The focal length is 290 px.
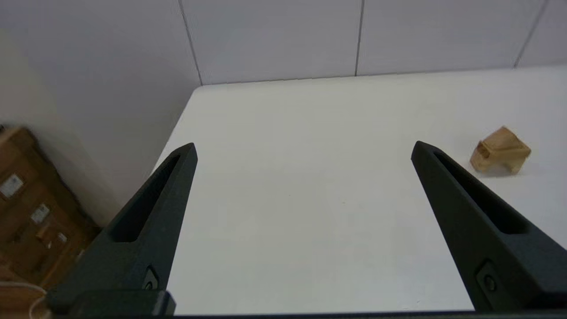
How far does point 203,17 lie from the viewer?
0.637 meters

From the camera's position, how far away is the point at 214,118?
0.611 metres

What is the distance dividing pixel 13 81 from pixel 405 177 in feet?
3.439

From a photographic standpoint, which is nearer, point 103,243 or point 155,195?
point 103,243

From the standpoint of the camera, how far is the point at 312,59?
706 mm

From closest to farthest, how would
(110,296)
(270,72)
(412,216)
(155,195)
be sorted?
(110,296) → (155,195) → (412,216) → (270,72)

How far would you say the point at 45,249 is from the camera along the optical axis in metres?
0.977

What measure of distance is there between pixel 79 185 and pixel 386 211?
1156mm

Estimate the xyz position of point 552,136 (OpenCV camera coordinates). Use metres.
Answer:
(0.477, -0.049, 0.511)

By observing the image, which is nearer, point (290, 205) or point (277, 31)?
point (290, 205)

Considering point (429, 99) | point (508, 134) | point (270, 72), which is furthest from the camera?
point (270, 72)

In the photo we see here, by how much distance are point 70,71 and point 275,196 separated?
65.9 centimetres

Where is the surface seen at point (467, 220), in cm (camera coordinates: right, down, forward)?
(5.6, 1.8, 8.8)

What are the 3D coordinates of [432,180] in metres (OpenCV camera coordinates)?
(0.057, 0.007, 0.113)

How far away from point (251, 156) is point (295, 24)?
346 millimetres

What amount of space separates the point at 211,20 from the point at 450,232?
68.5 cm

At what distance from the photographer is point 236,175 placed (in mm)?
473

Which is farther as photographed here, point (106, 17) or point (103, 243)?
point (106, 17)

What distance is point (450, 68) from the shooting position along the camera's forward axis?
72.5 cm

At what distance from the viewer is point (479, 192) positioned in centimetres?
9.3

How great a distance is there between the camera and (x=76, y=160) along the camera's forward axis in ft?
3.268

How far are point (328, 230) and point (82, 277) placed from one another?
340 mm

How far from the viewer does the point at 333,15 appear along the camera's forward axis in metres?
0.639
